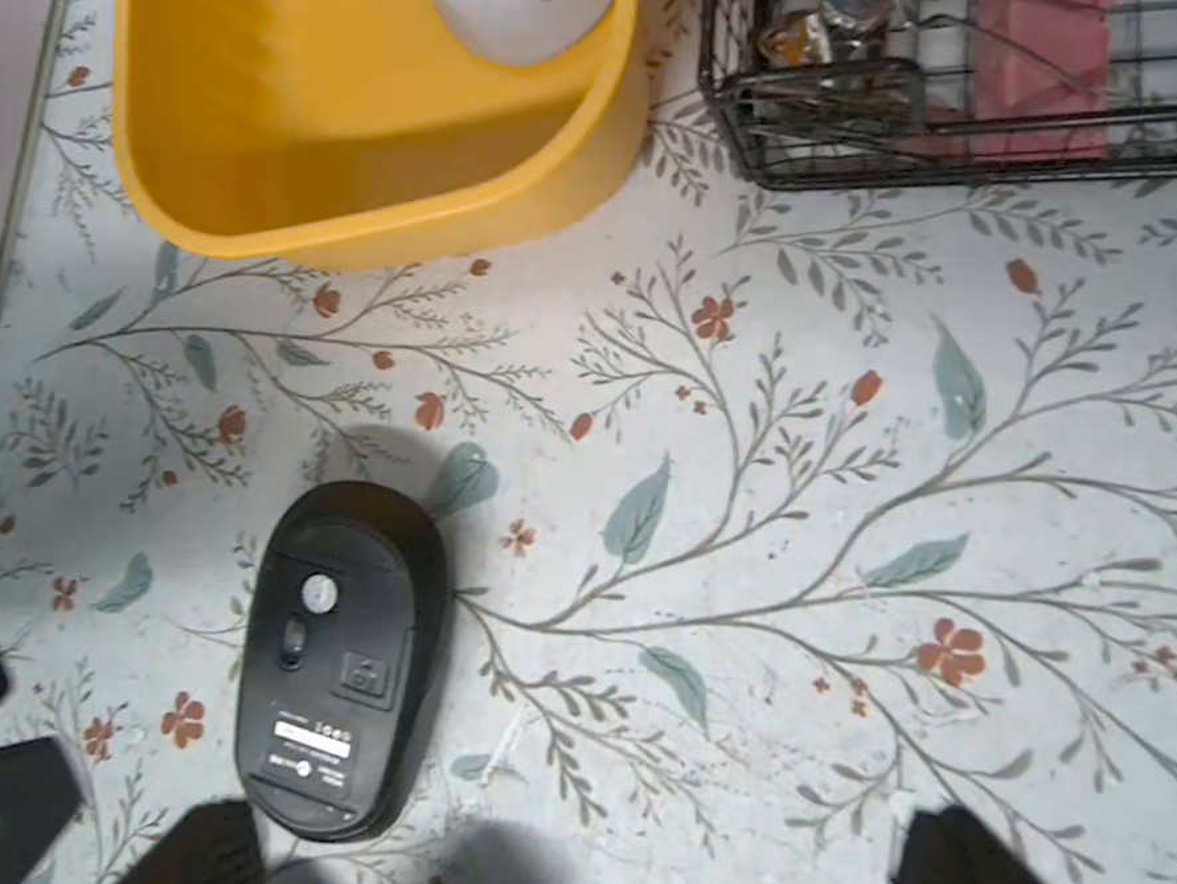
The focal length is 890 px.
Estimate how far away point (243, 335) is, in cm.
32.4
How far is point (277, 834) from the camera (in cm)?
28.6
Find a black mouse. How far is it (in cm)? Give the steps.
Location: (348, 616)
Edges: (244, 645), (433, 677)
Size in the image = sqrt((433 - 244)^2 + (677 - 645)^2) = 192 px
Real size ≈ 5.9 cm
Depth = focal length * real size / size in the image = 890 * 5.9 / 192 = 27.3 cm
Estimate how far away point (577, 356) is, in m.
0.284
